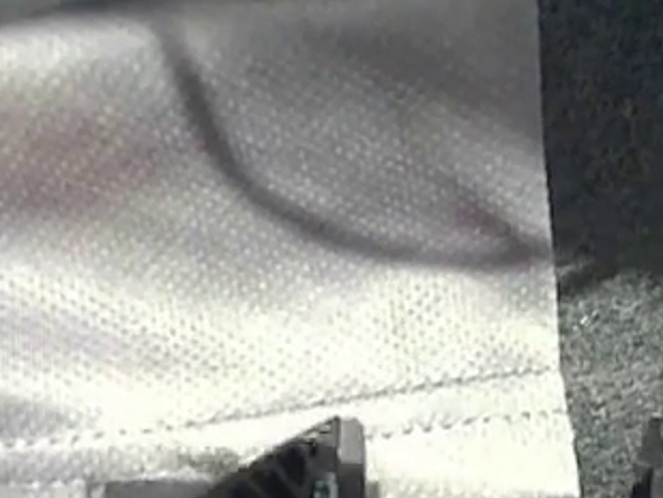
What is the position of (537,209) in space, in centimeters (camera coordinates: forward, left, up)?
(14.3, -3.1, 0.6)

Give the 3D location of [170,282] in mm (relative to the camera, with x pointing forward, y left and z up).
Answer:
(140, 23, -5)

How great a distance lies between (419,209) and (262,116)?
0.026 m

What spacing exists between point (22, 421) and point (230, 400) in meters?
0.029

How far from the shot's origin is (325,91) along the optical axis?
14.0cm

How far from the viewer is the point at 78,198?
0.138 metres

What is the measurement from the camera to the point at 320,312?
0.141 meters

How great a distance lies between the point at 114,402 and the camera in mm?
141

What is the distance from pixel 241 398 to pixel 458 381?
0.032m

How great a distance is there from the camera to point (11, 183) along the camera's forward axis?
137 millimetres

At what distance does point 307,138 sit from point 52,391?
0.167 ft

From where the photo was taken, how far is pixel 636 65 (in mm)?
159

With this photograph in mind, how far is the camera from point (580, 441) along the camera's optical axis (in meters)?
0.159

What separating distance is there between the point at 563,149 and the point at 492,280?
30 millimetres

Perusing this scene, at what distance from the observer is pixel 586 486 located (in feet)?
0.516

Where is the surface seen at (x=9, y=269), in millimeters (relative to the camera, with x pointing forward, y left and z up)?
(138, 44, -3)

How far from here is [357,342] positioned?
0.141 m

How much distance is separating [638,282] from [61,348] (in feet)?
0.299
